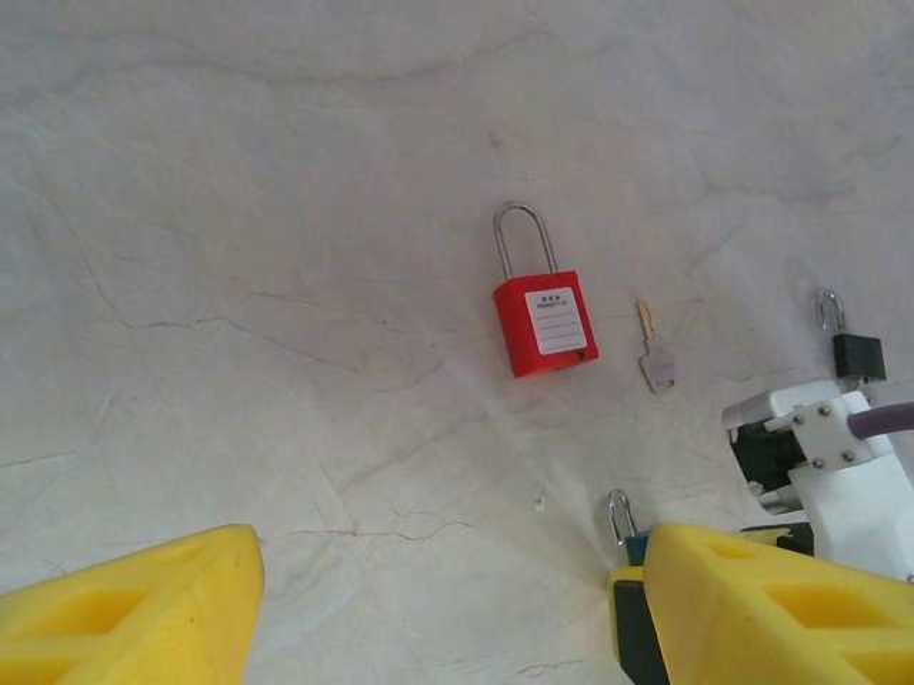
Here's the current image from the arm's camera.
**to avoid bumping into the teal padlock at column 617, row 515, should the gripper go left or right? Answer in JSON.**
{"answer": "left"}

**can you tell me if the small black padlock at column 857, row 353 is down or up from the teal padlock at column 617, row 515 in the picture? Answer in JSON.**
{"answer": "up"}

**Does the small black padlock at column 857, row 353 have to move left or right to be centred horizontally in the picture? Answer in JSON.**
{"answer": "left"}

**For the teal padlock at column 617, row 515 to reach the loose key, which vertical direction in the image does it need to move? Answer in JSON.**
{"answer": "up"}

**which way do i move the gripper sideways to line up with the loose key? Answer in JSON.**
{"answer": "right"}

